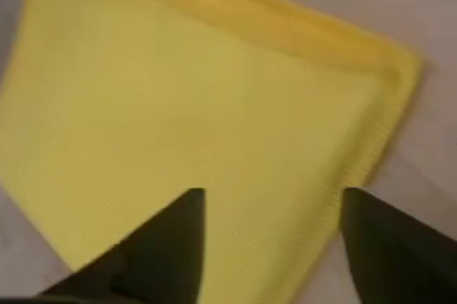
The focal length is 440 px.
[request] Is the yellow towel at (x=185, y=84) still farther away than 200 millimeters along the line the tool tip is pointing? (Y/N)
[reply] N
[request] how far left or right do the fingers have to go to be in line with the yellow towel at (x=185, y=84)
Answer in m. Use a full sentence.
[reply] The side offset from the fingertips to the yellow towel at (x=185, y=84) works out to 0.036 meters to the left.
